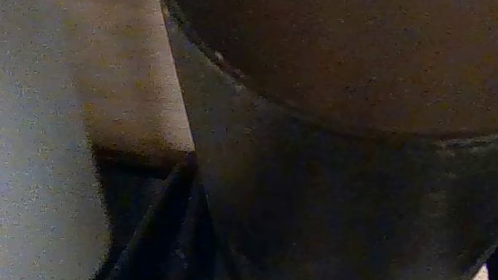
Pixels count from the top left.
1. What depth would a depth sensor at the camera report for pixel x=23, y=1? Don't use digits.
thirteen centimetres
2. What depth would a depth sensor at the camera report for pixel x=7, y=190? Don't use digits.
fifteen centimetres
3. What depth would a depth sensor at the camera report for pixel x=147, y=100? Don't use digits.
twenty-four centimetres
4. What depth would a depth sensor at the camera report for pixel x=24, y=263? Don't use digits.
sixteen centimetres
